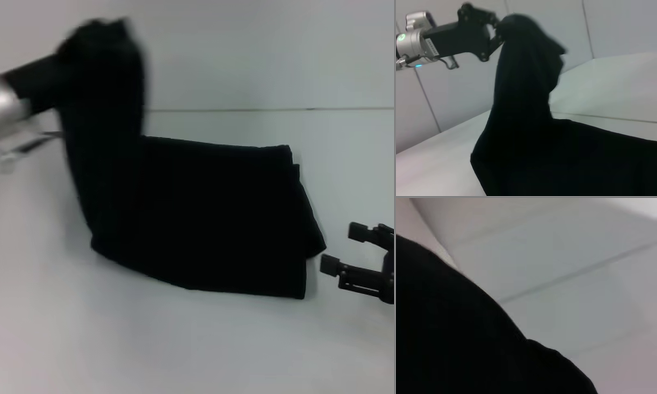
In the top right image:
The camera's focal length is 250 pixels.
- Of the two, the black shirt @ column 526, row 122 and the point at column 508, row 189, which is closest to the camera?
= point at column 508, row 189
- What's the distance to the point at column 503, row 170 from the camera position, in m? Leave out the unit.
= 0.444
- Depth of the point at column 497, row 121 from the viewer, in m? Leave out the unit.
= 0.487
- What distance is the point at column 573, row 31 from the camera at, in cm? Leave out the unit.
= 114.9
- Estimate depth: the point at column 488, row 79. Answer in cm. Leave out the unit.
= 94.5
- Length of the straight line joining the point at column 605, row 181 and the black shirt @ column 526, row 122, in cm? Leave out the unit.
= 20.9
